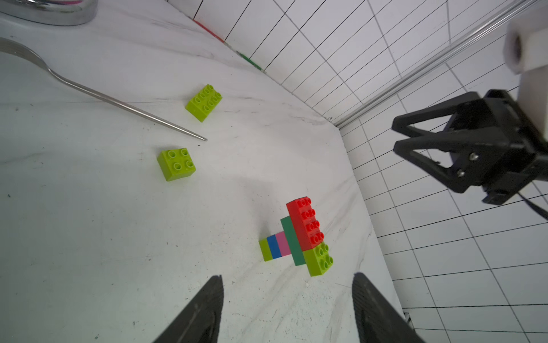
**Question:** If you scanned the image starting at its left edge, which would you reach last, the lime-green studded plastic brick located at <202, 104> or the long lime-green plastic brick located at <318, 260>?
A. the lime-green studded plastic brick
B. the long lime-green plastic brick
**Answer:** B. the long lime-green plastic brick

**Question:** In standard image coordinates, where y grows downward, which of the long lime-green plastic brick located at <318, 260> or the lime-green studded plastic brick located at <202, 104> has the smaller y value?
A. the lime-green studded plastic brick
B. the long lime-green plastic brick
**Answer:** A. the lime-green studded plastic brick

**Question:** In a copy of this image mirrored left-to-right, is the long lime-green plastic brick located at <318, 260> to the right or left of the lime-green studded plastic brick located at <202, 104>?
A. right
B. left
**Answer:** B. left

